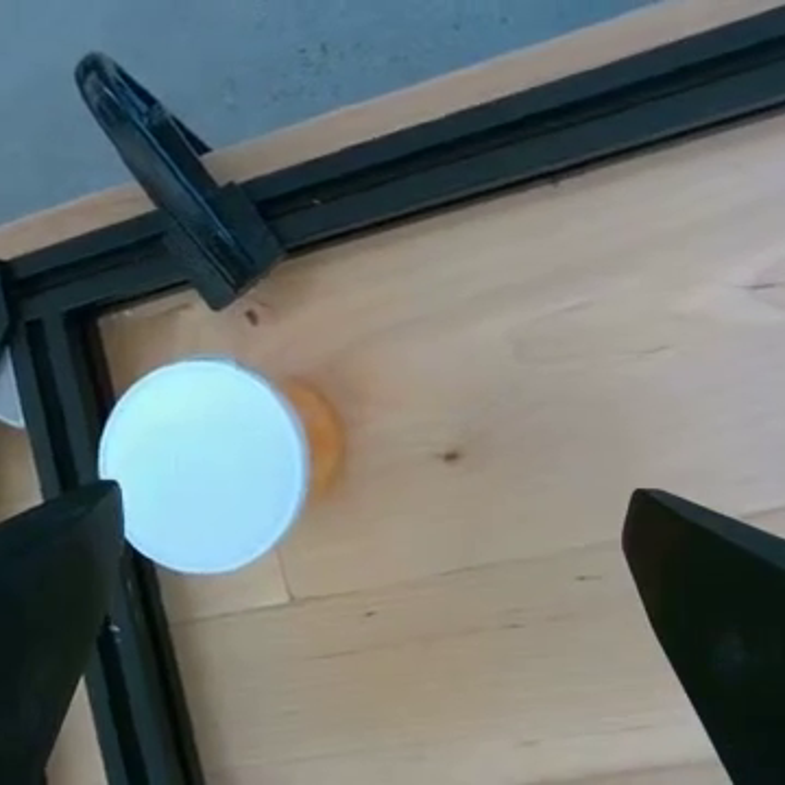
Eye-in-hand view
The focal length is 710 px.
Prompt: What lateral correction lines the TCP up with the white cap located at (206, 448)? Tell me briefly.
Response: Should be 0.033 metres left.

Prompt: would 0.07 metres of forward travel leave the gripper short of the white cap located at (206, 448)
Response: no

